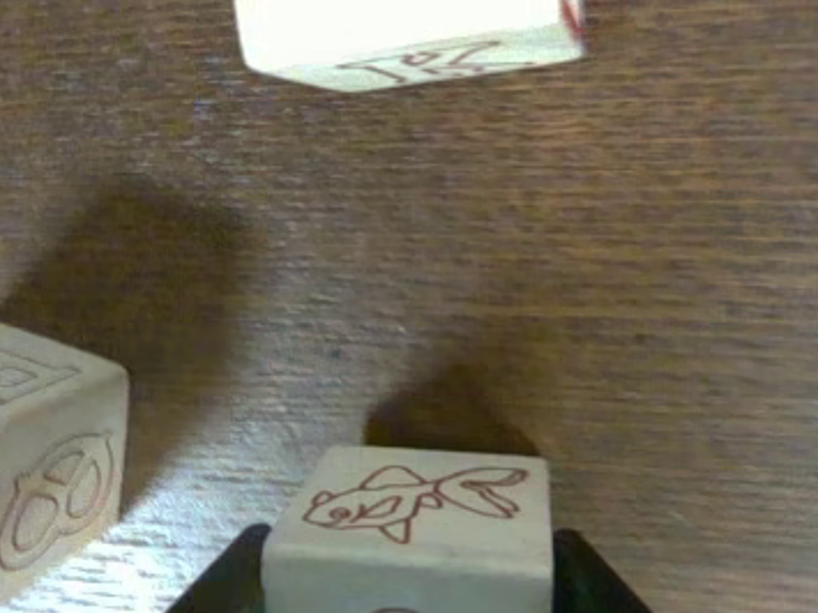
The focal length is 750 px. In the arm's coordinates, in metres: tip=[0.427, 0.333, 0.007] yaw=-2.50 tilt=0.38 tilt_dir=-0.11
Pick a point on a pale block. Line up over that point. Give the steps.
Pale block: pixel (406, 558)
Spot straight below the gripper: (406, 567)
Error right in the image ~ 0.005 m
Error up in the image ~ 0.010 m
Image right, in the arm's axes = (cos(yaw), sin(yaw)) = (cos(-2.50), sin(-2.50)) = (-0.801, -0.598)
Image up, in the arm's axes = (-sin(yaw), cos(yaw)) = (0.598, -0.801)
Move = error right * image right + error up * image up = 0.005 * (-0.801, -0.598) + 0.010 * (0.598, -0.801) = (0.002, -0.011) m
Goal = tip + move = (0.427, 0.333) + (0.002, -0.011) = (0.429, 0.322) m
Distance to move = sqrt(0.002**2 + (-0.011)**2) = 0.011 m
Lined up before the move (within 0.02 m)? 0.011 < 0.02, so yes
